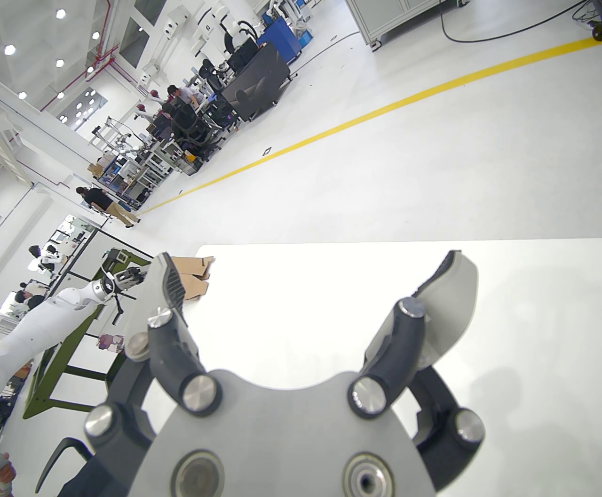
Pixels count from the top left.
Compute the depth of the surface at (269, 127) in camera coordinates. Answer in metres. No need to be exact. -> 3.10
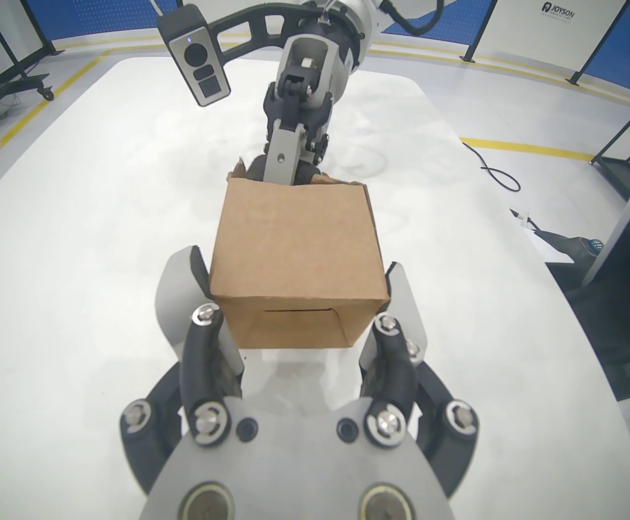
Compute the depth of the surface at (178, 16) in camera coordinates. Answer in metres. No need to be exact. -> 0.16
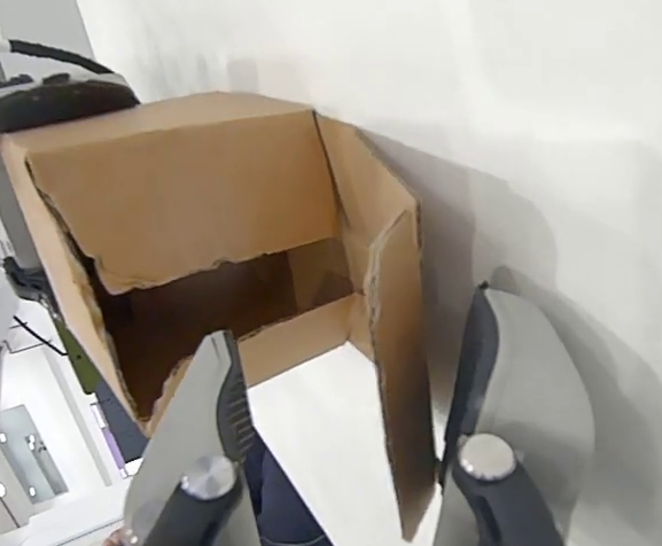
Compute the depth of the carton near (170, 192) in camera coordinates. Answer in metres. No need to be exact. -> 0.14
